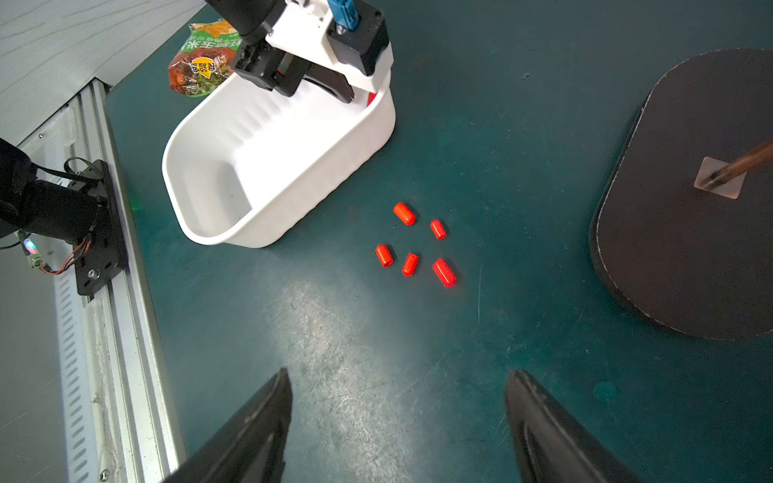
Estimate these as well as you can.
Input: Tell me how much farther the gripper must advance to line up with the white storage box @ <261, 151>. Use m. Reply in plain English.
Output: The forward offset of the white storage box @ <261, 151> from the gripper's fingertips along the approach axis is 0.30 m.
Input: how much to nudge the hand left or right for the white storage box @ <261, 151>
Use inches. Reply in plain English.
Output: The left/right gap between the gripper fingers and the white storage box @ <261, 151> measures 7 in left.
